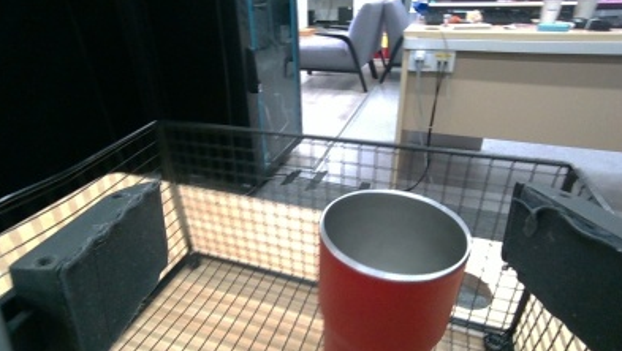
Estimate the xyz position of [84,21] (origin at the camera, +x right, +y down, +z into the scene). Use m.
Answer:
(-0.769, -0.525, 1.138)

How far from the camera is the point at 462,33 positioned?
4.182 ft

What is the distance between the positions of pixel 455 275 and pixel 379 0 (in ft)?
11.000

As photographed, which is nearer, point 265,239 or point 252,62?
point 265,239

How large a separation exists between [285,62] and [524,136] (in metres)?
1.148

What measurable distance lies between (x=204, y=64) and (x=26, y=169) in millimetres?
673

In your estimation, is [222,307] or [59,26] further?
[59,26]

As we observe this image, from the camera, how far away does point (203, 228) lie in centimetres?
42.6

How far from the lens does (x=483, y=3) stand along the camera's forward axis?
1497mm

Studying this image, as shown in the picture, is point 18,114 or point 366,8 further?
point 366,8

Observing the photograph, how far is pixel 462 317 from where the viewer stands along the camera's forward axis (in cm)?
30.4

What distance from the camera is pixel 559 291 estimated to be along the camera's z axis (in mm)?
72

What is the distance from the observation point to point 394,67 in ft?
11.315

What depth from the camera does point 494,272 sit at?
1.146ft

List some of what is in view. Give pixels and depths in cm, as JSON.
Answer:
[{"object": "red steel tumbler", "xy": [391, 277], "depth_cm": 16.6}]

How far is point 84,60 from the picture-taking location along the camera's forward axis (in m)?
1.156

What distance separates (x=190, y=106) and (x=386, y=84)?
2203 mm

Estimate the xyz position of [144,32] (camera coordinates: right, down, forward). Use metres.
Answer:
(-0.629, -0.542, 1.275)
